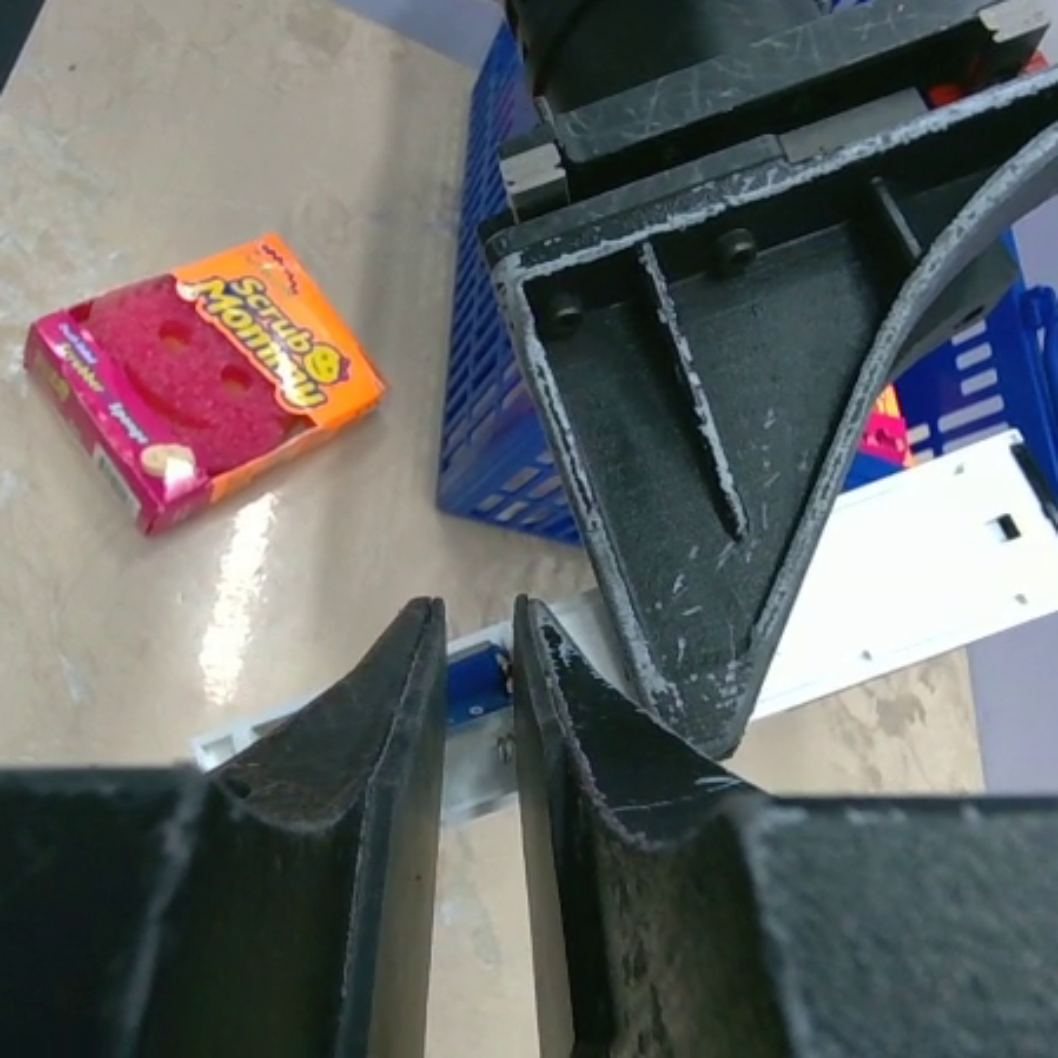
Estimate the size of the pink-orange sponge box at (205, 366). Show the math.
Actual size ~ 13.7 cm
Opposite edges: (81, 436), (326, 300)
Size in pixels = sqrt((326 - 81)**2 + (436 - 300)**2) = 280 px
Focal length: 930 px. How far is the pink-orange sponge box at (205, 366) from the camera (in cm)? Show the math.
Depth = focal length * actual size / size in pixels = 930 * 13.7 / 280 = 45.5 cm
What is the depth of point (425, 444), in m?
0.528
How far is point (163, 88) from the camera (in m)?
0.537
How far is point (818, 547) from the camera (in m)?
0.143
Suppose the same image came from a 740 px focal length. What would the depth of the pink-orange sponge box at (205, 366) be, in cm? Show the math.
Depth = focal length * actual size / size in pixels = 740 * 13.7 / 280 = 36.2 cm
